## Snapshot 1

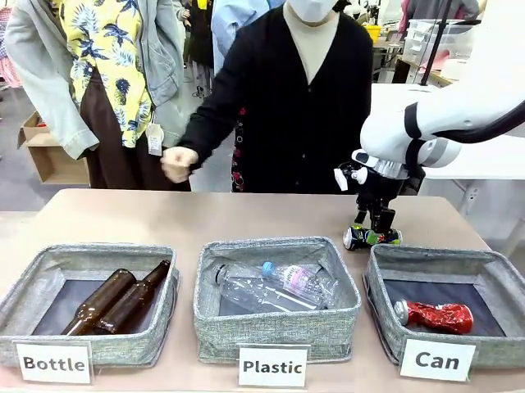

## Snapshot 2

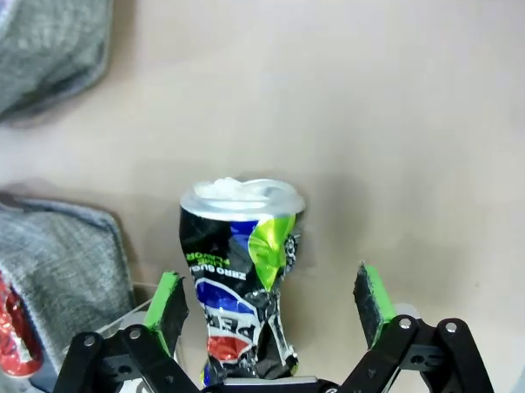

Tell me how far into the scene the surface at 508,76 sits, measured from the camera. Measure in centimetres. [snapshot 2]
Roughly 13.6 centimetres
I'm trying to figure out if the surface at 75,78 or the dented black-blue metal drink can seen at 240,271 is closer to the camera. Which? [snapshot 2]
The dented black-blue metal drink can seen at 240,271
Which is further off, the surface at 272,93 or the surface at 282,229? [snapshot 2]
The surface at 272,93
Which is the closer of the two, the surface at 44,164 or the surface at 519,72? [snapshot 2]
The surface at 519,72
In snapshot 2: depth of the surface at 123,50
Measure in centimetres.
Roughly 16.3 centimetres
